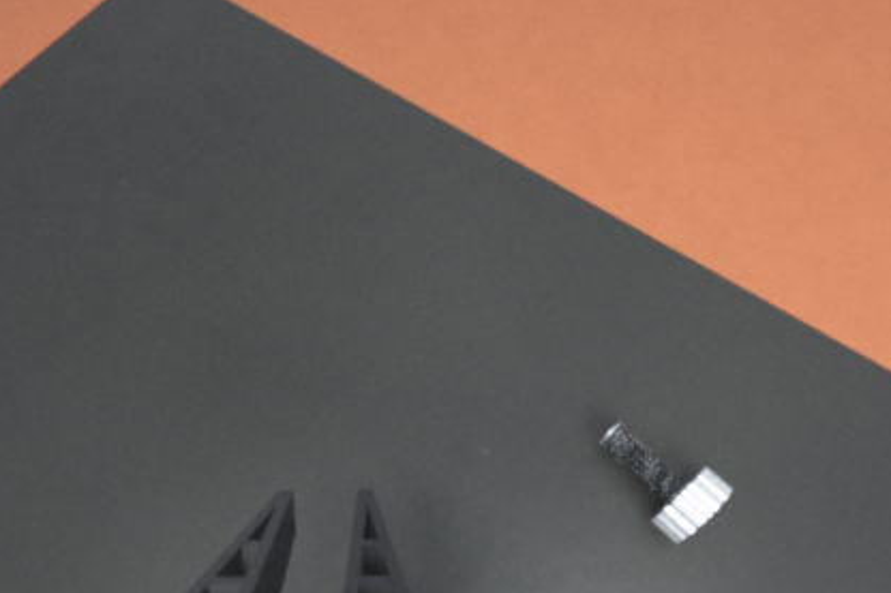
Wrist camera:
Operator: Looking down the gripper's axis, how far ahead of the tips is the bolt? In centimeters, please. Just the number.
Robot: 3.8
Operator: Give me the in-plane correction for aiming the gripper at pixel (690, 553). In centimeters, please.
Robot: right by 11.1 and down by 3.9
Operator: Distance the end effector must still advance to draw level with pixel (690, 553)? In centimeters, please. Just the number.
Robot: 4.7
